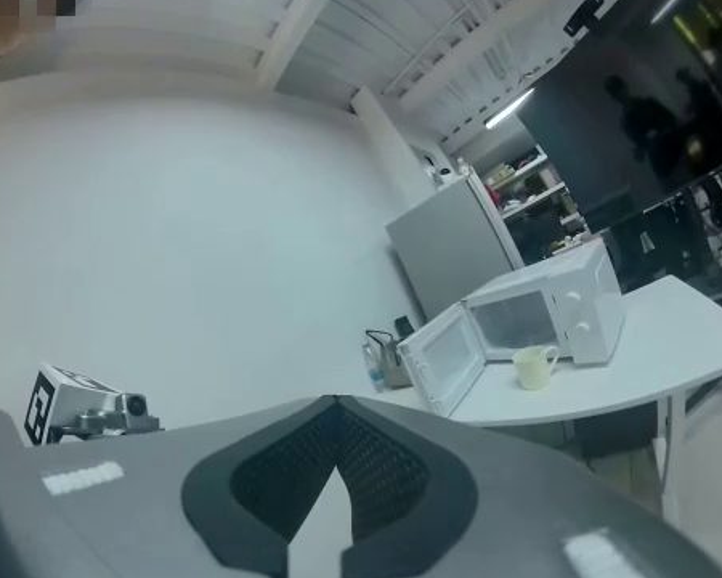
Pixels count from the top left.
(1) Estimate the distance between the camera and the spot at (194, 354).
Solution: roughly 66.4 centimetres
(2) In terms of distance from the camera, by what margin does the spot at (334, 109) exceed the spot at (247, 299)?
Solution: roughly 89.4 centimetres
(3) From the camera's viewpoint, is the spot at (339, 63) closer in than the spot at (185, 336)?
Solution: no
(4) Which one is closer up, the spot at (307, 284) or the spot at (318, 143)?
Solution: the spot at (307, 284)
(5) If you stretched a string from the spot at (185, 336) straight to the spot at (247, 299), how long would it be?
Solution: roughly 25.8 centimetres
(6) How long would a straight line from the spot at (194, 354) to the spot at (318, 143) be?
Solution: roughly 141.9 centimetres
